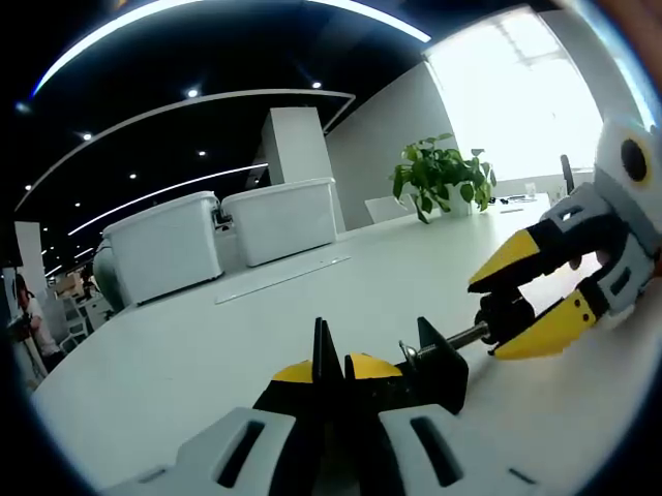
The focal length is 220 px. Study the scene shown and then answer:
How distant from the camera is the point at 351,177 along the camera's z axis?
3.799 meters

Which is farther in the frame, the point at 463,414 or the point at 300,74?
the point at 300,74

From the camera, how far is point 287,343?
18.8 centimetres

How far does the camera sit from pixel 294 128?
2.742 metres

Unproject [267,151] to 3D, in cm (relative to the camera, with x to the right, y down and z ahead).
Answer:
(-111.0, -161.1, 309.5)

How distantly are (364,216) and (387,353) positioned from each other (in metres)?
3.755

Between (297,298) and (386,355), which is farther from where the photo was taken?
(297,298)

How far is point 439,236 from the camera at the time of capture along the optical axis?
0.483 m

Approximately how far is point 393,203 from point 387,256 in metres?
1.049

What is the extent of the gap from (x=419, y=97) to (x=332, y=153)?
231.0cm

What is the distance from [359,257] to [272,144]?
2.978m

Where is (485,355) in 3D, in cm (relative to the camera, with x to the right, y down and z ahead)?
(9.5, 6.6, 10.3)

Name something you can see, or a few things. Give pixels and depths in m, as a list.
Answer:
- black fixture (429, 364): 0.084 m
- white tabletop (207, 341): 0.212 m

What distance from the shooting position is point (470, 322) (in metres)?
0.144

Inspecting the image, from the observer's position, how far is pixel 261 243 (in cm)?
68.8

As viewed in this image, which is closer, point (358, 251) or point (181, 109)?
point (358, 251)

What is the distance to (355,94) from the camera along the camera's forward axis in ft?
9.259

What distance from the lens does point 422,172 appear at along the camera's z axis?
65.9 centimetres
